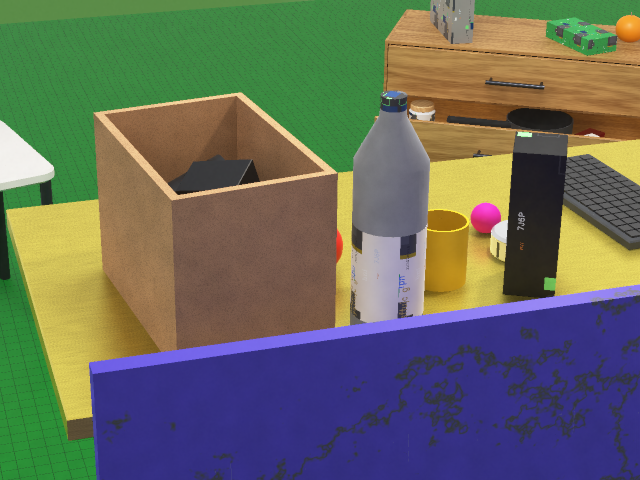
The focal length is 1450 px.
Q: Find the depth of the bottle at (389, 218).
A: about 164 centimetres
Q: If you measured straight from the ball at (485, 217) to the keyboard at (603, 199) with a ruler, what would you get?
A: about 21 centimetres
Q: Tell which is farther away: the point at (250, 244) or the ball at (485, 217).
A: the ball at (485, 217)
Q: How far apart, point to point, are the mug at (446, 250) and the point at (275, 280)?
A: about 27 centimetres
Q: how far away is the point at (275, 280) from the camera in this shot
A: about 167 centimetres
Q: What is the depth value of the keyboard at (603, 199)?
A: about 210 centimetres
